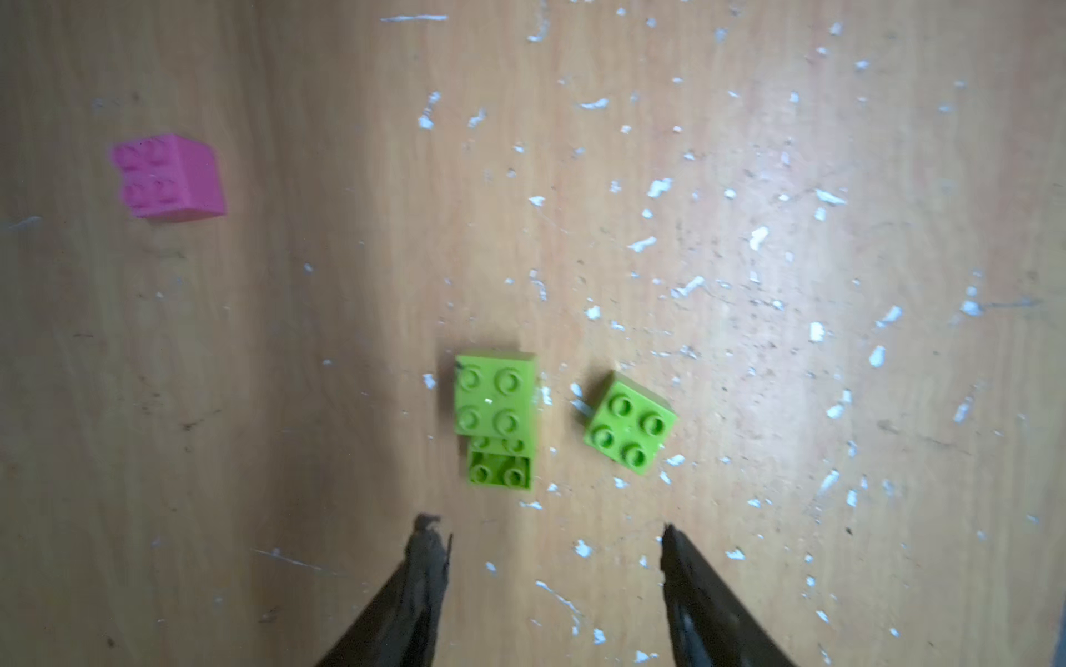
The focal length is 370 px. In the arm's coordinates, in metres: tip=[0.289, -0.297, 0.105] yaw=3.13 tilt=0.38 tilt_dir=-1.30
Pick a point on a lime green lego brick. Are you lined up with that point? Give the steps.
Lime green lego brick: at (505, 471)
Where the gripper would land: (566, 422)
Error right in the picture ~ -0.028 m
Error up in the picture ~ -0.016 m
Picture right, in the arm's axes = (cos(yaw), sin(yaw)) = (cos(3.13), sin(3.13)) = (-1.000, 0.012)
Picture up, in the arm's axes = (-sin(yaw), cos(yaw)) = (-0.012, -1.000)
Move = error right * picture right + error up * picture up = -0.028 * (-1.000, 0.012) + (-0.016) * (-0.012, -1.000) = (0.028, 0.016) m
New position = tip + move = (0.289, -0.297) + (0.028, 0.016) = (0.317, -0.281) m
Length of the move = sqrt(0.028**2 + 0.016**2) = 0.032 m
Lined up (within 0.02 m)? 0.032 >= 0.02, so no
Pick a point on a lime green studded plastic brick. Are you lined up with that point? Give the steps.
Lime green studded plastic brick: at (630, 424)
Where the gripper would land: (566, 422)
Error right in the picture ~ 0.030 m
Error up in the picture ~ 0.006 m
Picture right, in the arm's axes = (cos(yaw), sin(yaw)) = (cos(3.13), sin(3.13)) = (-1.000, 0.012)
Picture up, in the arm's axes = (-sin(yaw), cos(yaw)) = (-0.012, -1.000)
Move = error right * picture right + error up * picture up = 0.030 * (-1.000, 0.012) + 0.006 * (-0.012, -1.000) = (-0.030, -0.006) m
New position = tip + move = (0.289, -0.297) + (-0.030, -0.006) = (0.259, -0.303) m
Length of the move = sqrt((-0.030)**2 + (-0.006)**2) = 0.031 m
Lined up (within 0.02 m)? 0.031 >= 0.02, so no
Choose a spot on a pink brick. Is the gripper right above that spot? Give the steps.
Pink brick: at (172, 186)
Where the gripper would land: (566, 422)
Error right in the picture ~ -0.180 m
Error up in the picture ~ 0.107 m
Picture right, in the arm's axes = (cos(yaw), sin(yaw)) = (cos(3.13), sin(3.13)) = (-1.000, 0.012)
Picture up, in the arm's axes = (-sin(yaw), cos(yaw)) = (-0.012, -1.000)
Move = error right * picture right + error up * picture up = -0.180 * (-1.000, 0.012) + 0.107 * (-0.012, -1.000) = (0.179, -0.109) m
New position = tip + move = (0.289, -0.297) + (0.179, -0.109) = (0.468, -0.406) m
Length of the move = sqrt(0.179**2 + (-0.109)**2) = 0.210 m
Lined up (within 0.02 m)? 0.210 >= 0.02, so no
